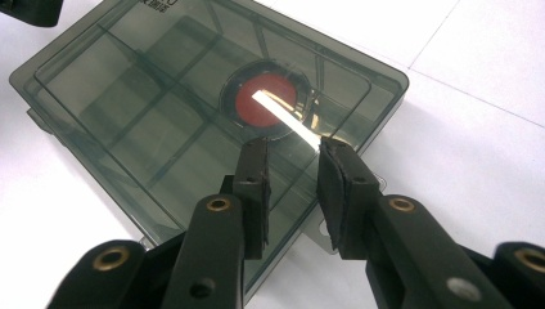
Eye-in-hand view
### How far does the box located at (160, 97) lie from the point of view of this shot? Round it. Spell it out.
twenty-one centimetres

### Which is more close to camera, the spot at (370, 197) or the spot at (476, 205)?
the spot at (370, 197)

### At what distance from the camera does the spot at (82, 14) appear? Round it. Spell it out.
twenty-seven centimetres

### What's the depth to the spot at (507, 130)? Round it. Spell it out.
sixteen centimetres

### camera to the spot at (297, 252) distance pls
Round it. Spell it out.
fifteen centimetres

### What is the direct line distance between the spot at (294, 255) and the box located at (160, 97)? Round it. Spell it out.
fifteen centimetres

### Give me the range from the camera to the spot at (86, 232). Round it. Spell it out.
eighteen centimetres

